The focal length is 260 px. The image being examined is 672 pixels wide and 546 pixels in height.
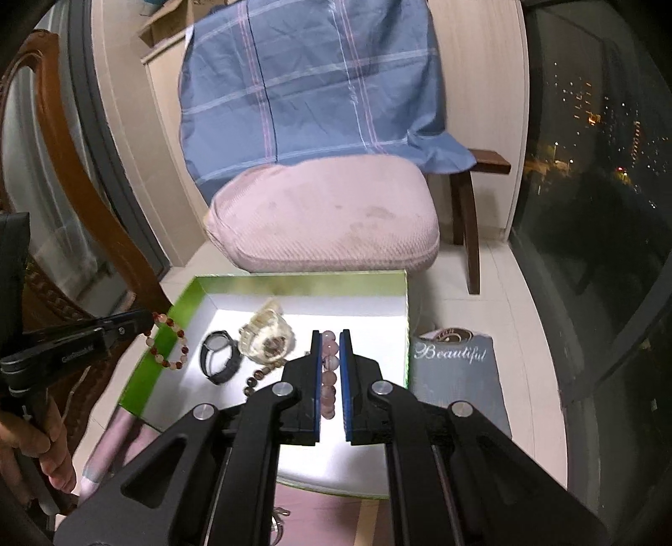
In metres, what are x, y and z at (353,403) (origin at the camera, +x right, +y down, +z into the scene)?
(0.006, 0.040, 0.072)

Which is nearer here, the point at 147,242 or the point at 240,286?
the point at 240,286

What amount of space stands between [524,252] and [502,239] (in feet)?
0.513

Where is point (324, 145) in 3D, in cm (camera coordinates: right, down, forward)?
(-2.8, -41.6, 77.6)

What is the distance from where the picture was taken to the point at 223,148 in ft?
2.539

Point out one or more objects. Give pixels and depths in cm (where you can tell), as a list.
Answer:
- pink bead bracelet [330,372]
- black watch [219,357]: 29.0 cm
- blue checked pillow [311,93]: 70.2 cm
- pink cushion [328,219]: 34.5 cm
- pale gold watch [267,338]: 25.9 cm
- brownish bead string [257,377]

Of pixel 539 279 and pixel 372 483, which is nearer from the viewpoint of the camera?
pixel 372 483

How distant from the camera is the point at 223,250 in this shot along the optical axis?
1.250 feet

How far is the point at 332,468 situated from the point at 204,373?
0.587 feet

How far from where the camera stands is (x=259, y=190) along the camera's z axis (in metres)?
0.473

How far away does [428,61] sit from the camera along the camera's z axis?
554 mm

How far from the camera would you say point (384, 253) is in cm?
28.7

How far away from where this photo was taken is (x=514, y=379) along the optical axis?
1.852 feet

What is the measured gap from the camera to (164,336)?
0.847 feet

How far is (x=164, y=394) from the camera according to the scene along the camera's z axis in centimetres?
23.8

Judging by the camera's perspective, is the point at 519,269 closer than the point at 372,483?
No

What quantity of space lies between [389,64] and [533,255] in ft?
2.811

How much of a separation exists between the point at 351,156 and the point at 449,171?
0.926 feet
